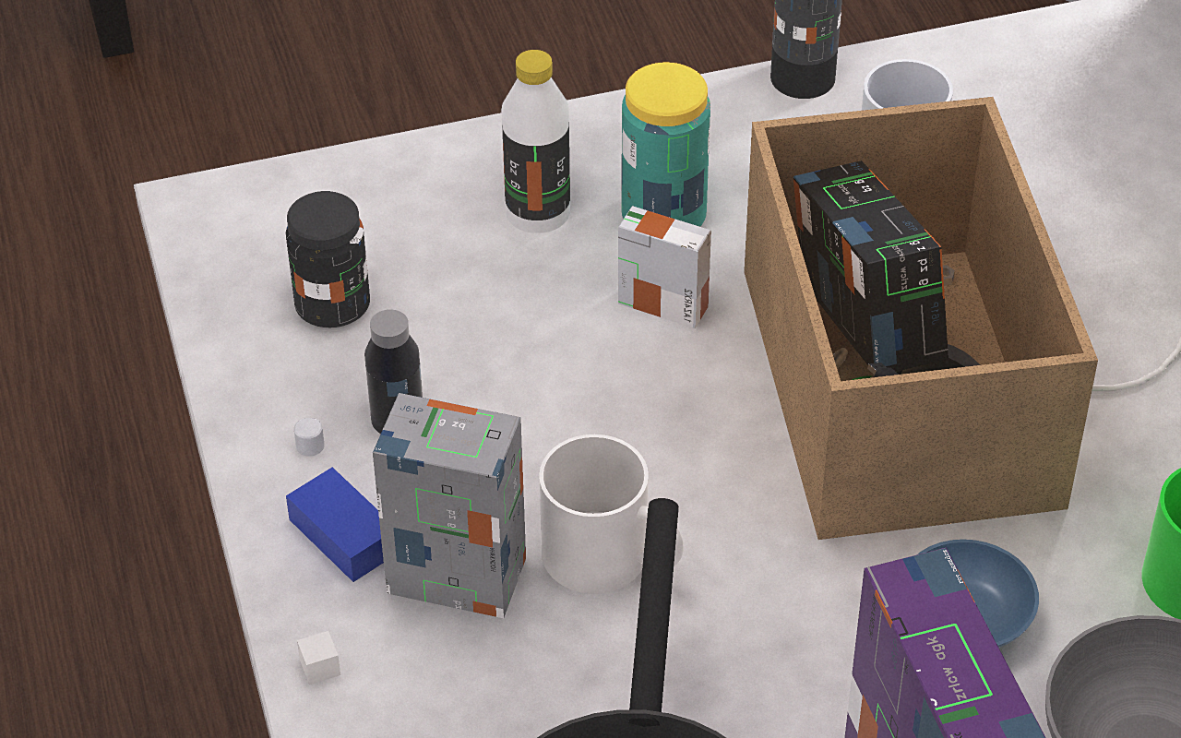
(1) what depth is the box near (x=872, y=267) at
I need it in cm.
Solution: 192
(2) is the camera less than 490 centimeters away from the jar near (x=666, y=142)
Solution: yes
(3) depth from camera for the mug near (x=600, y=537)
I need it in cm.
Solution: 190
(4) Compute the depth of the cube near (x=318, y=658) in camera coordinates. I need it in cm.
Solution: 188
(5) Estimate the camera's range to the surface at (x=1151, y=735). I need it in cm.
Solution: 185
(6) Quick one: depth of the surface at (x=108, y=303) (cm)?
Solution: 347
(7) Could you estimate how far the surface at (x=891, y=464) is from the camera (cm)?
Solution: 193
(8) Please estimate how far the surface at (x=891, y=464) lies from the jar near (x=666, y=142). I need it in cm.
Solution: 36
